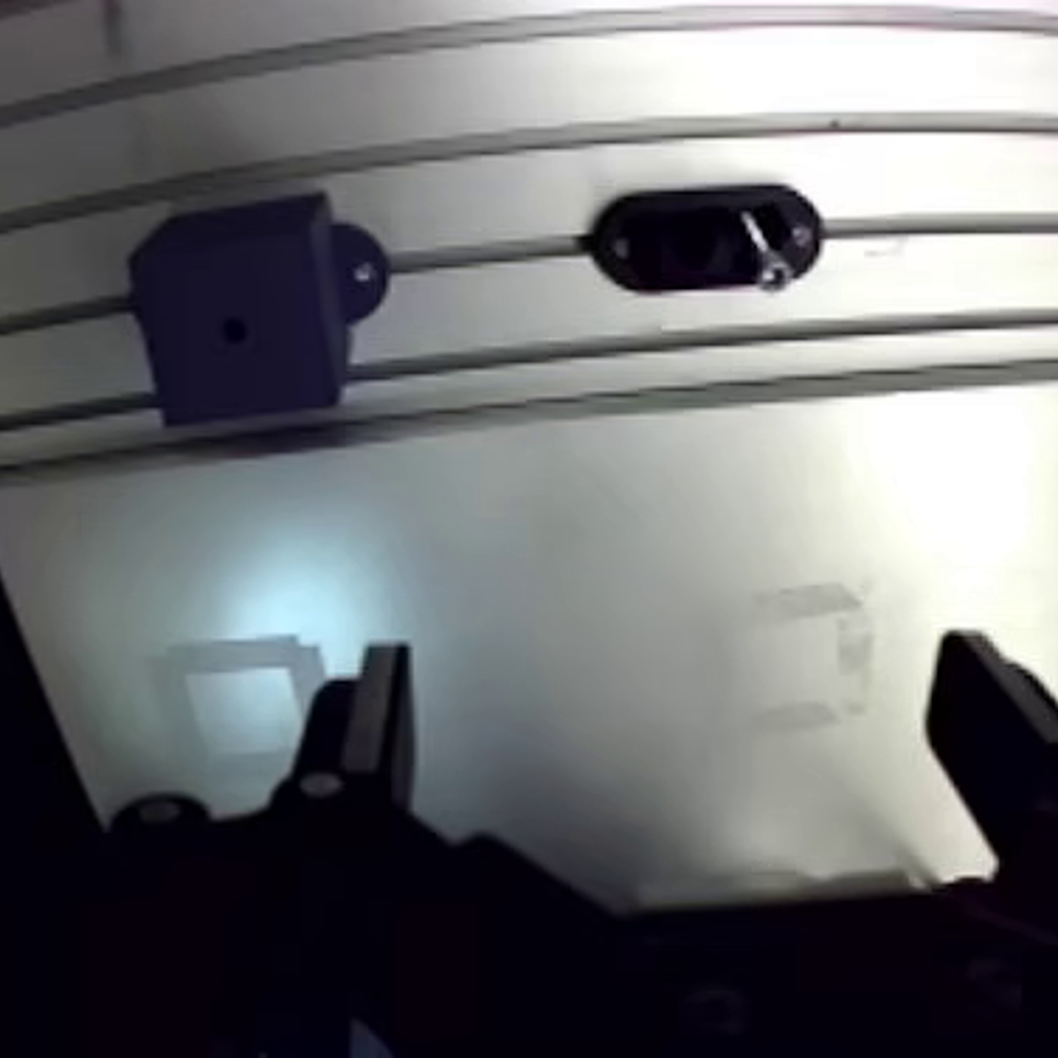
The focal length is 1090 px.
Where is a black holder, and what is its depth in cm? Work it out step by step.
Location: (707, 237)
Opposite edges: (700, 188), (704, 290)
Apparent size = √((704 - 700)² + (290 - 188)²) = 102 px
Real size ≈ 4.6 cm
Depth = focal length · real size / apparent size = 1090 · 4.6 / 102 = 49.2 cm
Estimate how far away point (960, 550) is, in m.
0.542
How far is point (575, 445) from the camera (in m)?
0.509
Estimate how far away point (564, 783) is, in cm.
61.3
